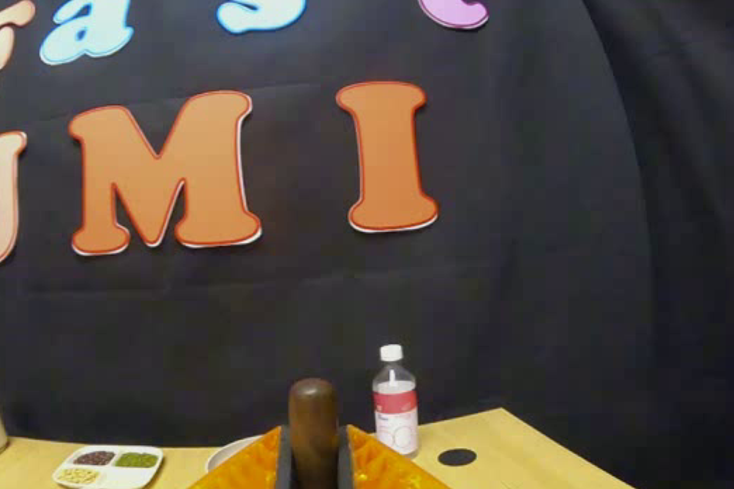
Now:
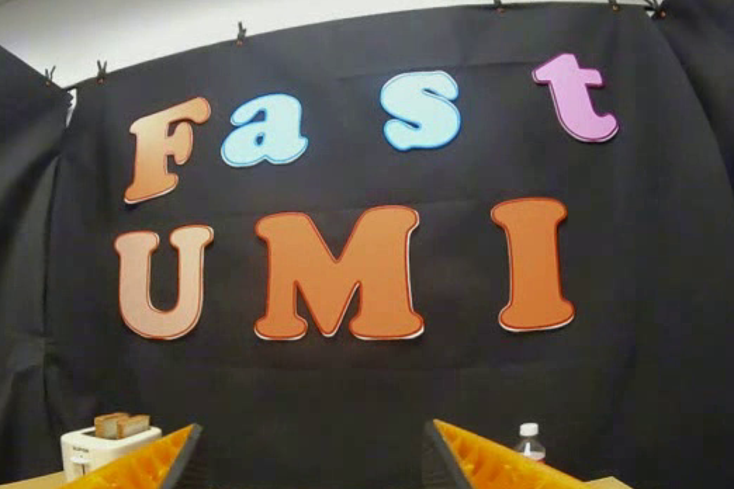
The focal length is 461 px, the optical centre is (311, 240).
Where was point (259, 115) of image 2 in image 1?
[84, 10]
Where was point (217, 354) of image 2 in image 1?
[39, 279]
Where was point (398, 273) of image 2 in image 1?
[229, 167]
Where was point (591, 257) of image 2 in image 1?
[456, 151]
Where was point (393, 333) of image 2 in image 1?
[225, 239]
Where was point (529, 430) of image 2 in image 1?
[392, 354]
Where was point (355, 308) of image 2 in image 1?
[180, 211]
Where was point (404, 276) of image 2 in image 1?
[235, 170]
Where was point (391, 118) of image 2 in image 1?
[226, 1]
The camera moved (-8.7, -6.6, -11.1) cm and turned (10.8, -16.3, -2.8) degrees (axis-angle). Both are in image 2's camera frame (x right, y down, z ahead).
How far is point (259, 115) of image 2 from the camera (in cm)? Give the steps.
In image 1: (84, 10)
Lens distortion: too large to triangulate
Depth: about 111.2 cm
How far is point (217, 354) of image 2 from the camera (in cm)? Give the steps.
In image 1: (39, 279)
Lens distortion: too large to triangulate
Depth: about 92.5 cm
